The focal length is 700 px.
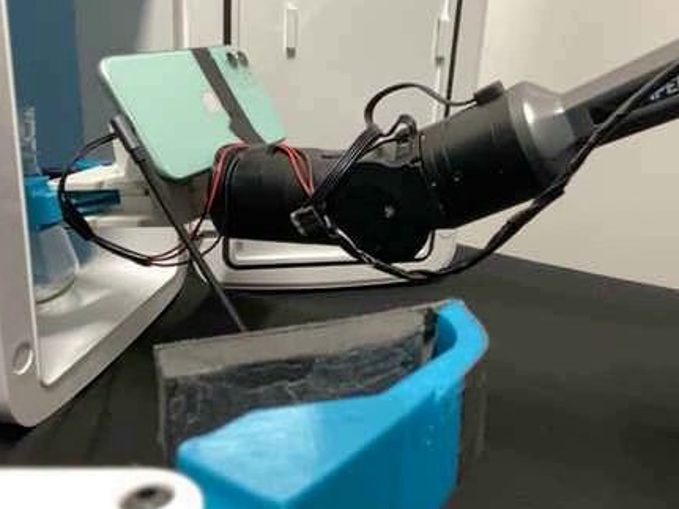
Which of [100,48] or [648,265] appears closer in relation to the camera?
[100,48]

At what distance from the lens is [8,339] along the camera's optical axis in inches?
16.21

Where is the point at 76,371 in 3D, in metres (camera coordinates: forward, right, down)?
(0.489, -0.179, 0.079)

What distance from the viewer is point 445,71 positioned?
663mm

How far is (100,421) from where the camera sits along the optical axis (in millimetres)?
469

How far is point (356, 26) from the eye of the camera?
0.627m

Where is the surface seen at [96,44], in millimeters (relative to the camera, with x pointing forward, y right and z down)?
(586, -198, -171)

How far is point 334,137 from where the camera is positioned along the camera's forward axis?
65.9 centimetres

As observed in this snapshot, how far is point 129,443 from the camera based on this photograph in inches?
17.73

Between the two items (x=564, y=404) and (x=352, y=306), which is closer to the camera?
(x=564, y=404)

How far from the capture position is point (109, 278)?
2.038 ft

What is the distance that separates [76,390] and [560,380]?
0.361m

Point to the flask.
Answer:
(52, 256)

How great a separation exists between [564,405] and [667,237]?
0.318 metres

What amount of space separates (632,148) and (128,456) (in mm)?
579

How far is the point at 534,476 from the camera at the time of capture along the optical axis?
0.443m

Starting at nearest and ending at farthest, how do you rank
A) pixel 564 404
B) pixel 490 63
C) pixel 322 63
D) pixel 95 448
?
pixel 95 448, pixel 564 404, pixel 322 63, pixel 490 63

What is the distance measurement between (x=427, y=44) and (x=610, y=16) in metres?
0.206
